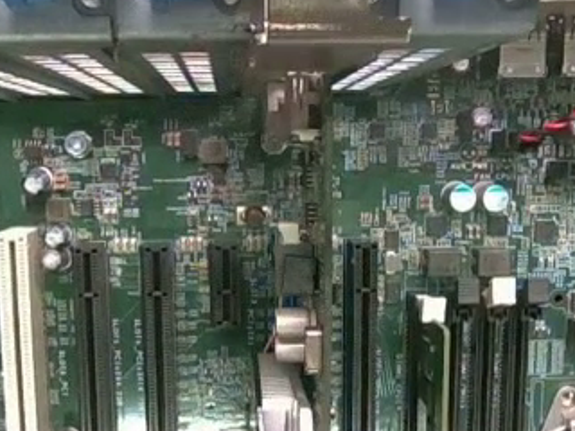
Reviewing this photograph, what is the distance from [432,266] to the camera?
0.706 feet

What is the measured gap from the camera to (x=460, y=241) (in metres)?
0.220

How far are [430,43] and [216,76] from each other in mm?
59

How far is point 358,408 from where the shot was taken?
0.713 ft

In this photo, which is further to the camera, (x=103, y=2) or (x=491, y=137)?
(x=491, y=137)

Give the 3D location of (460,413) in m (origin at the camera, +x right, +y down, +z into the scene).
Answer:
(0.054, 0.062, 0.223)

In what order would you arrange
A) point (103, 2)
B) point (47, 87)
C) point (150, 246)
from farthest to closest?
1. point (150, 246)
2. point (47, 87)
3. point (103, 2)

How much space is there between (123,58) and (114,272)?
0.103 m

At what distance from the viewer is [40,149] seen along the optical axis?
20.7cm

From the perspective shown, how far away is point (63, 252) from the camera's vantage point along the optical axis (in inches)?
8.16

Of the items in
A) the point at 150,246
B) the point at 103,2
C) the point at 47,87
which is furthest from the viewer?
the point at 150,246

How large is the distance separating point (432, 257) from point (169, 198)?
0.081m

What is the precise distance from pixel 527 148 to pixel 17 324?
0.157 m

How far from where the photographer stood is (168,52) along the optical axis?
0.116m

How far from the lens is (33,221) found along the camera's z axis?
0.208 meters

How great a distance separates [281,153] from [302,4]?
4.35 inches

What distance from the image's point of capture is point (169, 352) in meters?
0.213

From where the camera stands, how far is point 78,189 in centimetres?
20.9

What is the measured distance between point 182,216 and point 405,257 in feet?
0.226

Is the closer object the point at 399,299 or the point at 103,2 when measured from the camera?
the point at 103,2

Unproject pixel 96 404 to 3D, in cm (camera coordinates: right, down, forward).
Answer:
(-5.9, 5.9, 21.3)

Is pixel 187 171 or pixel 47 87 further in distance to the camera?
pixel 187 171

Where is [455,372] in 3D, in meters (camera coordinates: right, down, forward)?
(0.051, 0.048, 0.219)
